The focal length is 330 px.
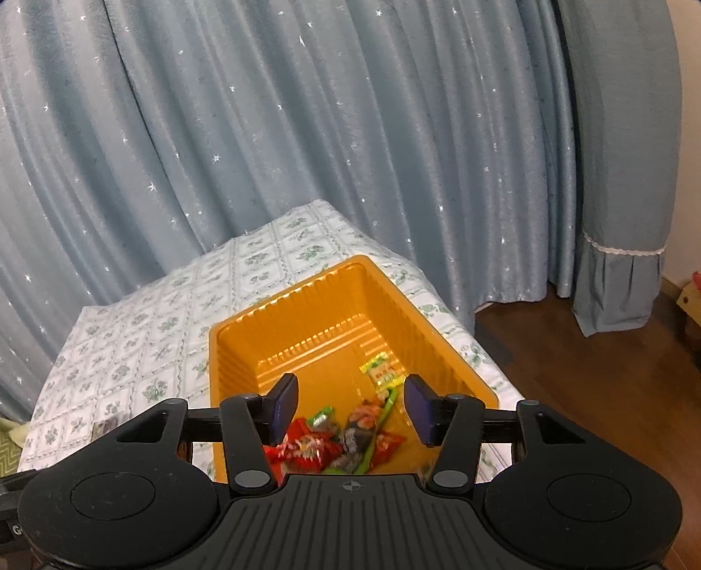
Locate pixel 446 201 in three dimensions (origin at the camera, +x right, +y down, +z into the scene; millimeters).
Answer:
(274, -240, 928)

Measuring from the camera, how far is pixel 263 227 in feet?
2.645

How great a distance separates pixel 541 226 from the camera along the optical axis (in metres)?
1.120

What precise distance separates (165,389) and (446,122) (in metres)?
0.967

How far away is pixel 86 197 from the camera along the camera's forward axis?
0.679 meters

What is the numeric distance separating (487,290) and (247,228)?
3.207 feet

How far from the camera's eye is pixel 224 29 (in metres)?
0.590

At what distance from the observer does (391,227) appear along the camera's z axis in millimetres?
1030

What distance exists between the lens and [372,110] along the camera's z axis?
838 mm

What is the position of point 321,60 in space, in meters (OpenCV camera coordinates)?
(-0.074, -0.584, 0.743)

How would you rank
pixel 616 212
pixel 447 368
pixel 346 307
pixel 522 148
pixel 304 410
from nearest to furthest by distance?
pixel 447 368 < pixel 304 410 < pixel 346 307 < pixel 616 212 < pixel 522 148

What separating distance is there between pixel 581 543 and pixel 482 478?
22.3 cm

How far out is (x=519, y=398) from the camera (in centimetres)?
26.4

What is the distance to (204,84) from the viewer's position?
2.227ft

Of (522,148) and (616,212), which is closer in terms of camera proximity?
(616,212)

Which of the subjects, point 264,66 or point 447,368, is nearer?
point 447,368

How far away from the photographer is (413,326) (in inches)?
11.59

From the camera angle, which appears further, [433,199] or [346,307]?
[433,199]

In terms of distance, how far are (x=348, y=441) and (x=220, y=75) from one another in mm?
811

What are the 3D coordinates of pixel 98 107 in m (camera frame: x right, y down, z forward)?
(-0.588, -0.427, 0.549)

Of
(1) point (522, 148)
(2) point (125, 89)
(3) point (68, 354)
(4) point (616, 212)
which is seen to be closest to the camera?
(2) point (125, 89)

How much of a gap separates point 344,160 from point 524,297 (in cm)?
94.9

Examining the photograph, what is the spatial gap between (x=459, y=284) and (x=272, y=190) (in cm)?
67.0
